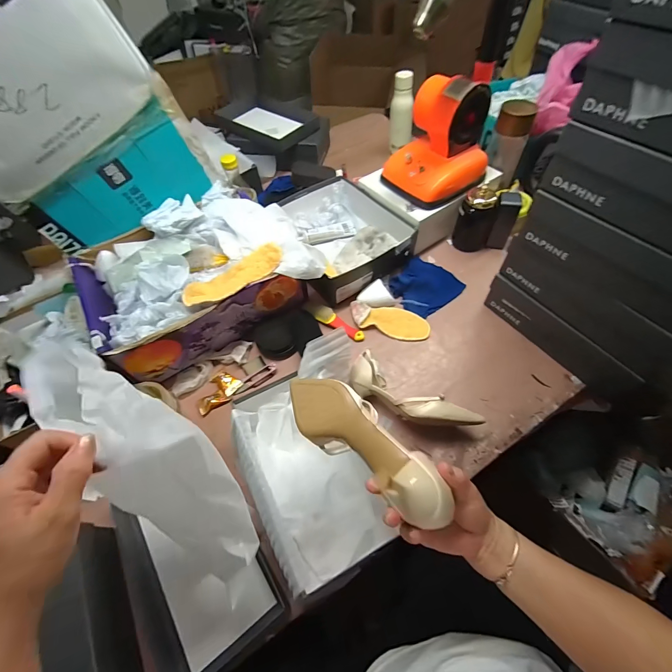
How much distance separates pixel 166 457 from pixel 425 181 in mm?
737

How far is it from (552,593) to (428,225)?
76.4cm

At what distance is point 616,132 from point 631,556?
2.791ft

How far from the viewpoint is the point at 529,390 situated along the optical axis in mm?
629

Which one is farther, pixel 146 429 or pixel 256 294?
pixel 256 294

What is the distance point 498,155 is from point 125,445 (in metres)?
0.987

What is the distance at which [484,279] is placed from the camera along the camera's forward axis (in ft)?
2.542

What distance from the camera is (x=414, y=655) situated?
14.93 inches

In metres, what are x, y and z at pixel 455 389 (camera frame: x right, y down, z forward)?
(0.234, 0.105, 0.639)

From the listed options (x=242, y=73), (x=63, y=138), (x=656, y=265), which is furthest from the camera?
(x=242, y=73)

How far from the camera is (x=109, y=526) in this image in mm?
514

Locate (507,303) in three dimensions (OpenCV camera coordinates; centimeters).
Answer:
(35.9, -6.7, 68.4)

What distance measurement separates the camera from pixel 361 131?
1186 mm

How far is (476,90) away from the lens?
656 mm

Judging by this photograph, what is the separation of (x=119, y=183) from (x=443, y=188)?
0.698 meters

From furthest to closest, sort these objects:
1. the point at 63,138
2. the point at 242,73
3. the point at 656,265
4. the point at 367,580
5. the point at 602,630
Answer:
the point at 242,73 > the point at 367,580 > the point at 63,138 > the point at 656,265 > the point at 602,630

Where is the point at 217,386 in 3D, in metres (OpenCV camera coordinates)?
(-0.244, 0.104, 0.672)

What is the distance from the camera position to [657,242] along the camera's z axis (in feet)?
1.366

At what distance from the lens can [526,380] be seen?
0.643 m

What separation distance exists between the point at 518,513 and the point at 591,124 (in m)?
0.819

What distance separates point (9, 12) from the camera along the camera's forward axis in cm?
43.3

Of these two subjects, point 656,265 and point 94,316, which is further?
point 94,316

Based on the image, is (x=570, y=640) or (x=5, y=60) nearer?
(x=570, y=640)
